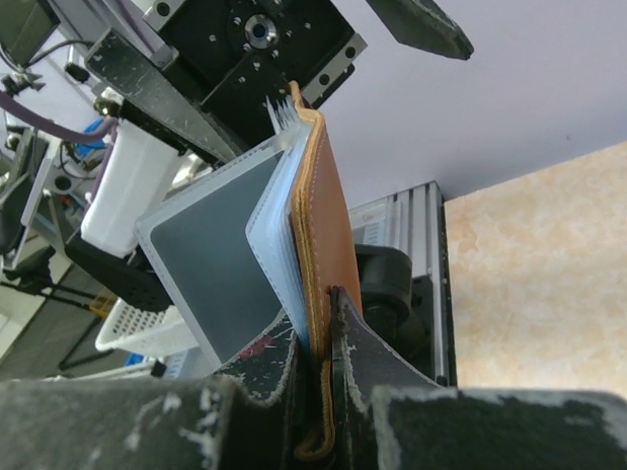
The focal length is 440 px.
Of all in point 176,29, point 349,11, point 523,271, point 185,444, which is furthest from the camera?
point 349,11

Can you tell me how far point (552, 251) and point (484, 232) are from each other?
0.100 m

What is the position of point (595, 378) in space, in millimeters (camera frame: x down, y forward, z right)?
(136, 400, 268)

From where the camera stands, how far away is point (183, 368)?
75.4 cm

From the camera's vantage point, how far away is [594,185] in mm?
551

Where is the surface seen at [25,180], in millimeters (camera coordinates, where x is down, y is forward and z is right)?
(-65, 536, -343)

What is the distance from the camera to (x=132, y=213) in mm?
426

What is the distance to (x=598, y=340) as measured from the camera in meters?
0.421

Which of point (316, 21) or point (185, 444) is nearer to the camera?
point (185, 444)

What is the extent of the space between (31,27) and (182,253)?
21.80 inches

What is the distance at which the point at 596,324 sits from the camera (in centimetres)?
43.2

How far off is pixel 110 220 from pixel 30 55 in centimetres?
35.7

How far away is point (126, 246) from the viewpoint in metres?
0.458

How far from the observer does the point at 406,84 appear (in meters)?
0.638

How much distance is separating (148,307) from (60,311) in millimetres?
3614

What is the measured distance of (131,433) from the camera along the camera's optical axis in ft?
0.104

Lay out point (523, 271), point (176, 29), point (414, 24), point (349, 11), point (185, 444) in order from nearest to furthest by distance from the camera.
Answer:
point (185, 444) → point (414, 24) → point (176, 29) → point (523, 271) → point (349, 11)

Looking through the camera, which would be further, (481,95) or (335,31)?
(481,95)

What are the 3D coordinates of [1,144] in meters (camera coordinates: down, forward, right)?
(-0.656, 3.253, -2.255)

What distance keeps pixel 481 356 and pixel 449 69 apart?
1.285 feet

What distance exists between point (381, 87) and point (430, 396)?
66.5 cm

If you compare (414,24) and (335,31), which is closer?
(414,24)

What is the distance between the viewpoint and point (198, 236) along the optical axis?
14.7cm
